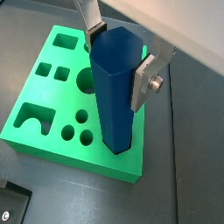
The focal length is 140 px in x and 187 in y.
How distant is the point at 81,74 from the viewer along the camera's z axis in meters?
0.28

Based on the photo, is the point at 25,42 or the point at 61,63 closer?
the point at 61,63

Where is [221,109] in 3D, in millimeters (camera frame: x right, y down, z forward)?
(187, -3, 225)

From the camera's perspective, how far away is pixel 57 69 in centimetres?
27.4

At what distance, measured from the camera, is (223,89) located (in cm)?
23.4

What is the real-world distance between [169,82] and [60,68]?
10.21 inches

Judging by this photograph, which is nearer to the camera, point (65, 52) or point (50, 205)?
point (50, 205)

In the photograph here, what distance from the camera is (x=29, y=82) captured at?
25.4 cm

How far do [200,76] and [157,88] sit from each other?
0.23 metres

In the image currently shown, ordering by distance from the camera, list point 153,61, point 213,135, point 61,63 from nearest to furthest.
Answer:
point 153,61
point 213,135
point 61,63

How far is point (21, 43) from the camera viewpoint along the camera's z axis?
0.37 meters

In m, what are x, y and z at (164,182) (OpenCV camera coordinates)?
(0.101, 0.096, 0.247)

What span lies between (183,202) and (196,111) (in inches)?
4.95

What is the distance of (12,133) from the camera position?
8.40 inches

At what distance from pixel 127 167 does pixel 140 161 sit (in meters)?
0.02

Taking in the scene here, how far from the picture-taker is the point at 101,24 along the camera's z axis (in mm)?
132

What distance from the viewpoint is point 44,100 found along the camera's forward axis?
0.791 feet

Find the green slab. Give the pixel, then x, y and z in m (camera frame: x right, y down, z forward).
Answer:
[52,114], at (-0.102, 0.003, 0.247)
